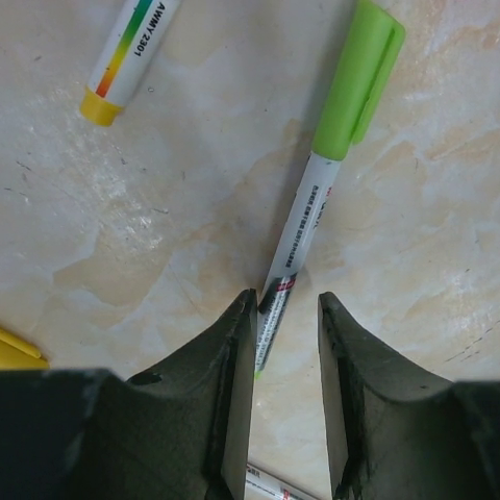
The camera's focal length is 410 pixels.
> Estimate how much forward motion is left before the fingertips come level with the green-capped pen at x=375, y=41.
Close to 0.028m.
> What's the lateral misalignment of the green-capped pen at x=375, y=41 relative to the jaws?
Roughly 0.022m right for the green-capped pen at x=375, y=41.
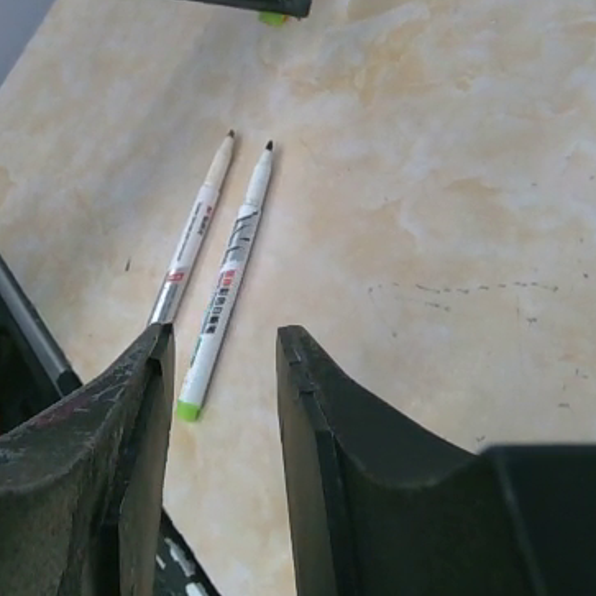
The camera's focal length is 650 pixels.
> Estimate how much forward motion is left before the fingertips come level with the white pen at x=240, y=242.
Close to 0.119m.
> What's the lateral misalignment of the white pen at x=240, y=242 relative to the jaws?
Roughly 0.003m right for the white pen at x=240, y=242.
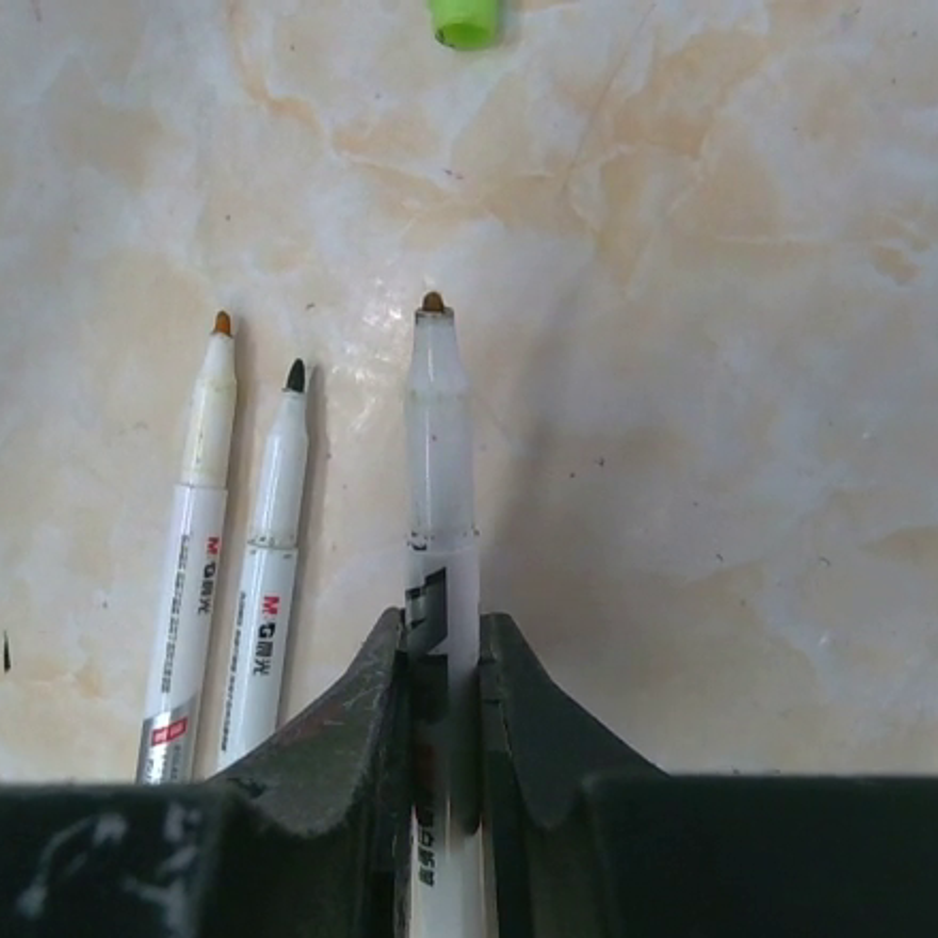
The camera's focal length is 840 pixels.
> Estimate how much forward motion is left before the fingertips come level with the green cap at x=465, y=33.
Close to 0.076m.
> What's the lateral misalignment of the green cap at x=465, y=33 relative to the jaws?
Roughly 0.002m right for the green cap at x=465, y=33.
